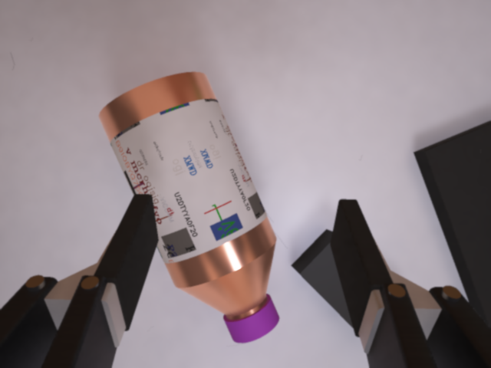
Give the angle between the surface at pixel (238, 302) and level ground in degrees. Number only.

34

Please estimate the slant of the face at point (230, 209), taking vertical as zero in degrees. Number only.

66

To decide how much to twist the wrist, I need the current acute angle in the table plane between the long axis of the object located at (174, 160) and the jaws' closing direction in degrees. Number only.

65

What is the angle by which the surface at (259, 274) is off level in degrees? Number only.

46

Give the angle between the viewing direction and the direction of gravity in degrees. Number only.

6

